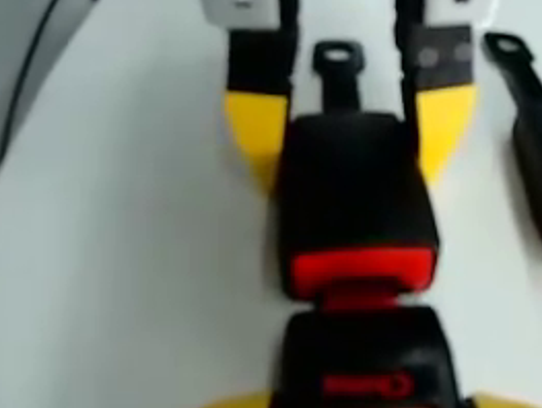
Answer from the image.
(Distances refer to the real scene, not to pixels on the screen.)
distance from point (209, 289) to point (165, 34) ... 0.19 m
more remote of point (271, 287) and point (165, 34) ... Point (165, 34)
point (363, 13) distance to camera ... 0.26 m
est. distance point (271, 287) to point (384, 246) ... 0.05 m
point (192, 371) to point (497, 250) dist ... 0.12 m
